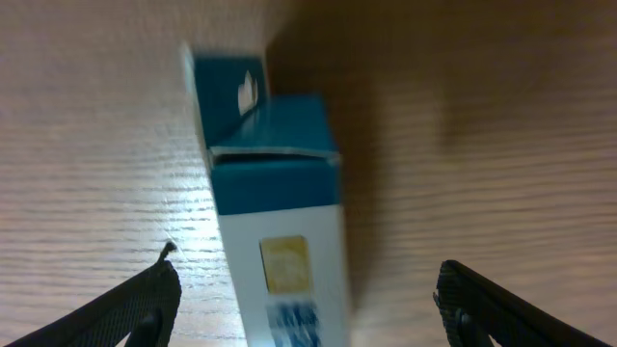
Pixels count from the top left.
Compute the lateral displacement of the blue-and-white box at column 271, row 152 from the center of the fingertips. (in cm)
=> left 0.5 cm
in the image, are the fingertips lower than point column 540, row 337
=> no
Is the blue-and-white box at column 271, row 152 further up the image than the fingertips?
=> yes
